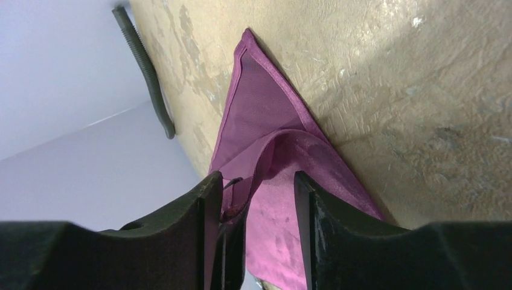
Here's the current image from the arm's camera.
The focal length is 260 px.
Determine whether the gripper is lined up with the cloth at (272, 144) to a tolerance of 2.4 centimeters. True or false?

true

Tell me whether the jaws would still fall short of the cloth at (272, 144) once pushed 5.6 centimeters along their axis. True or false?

false

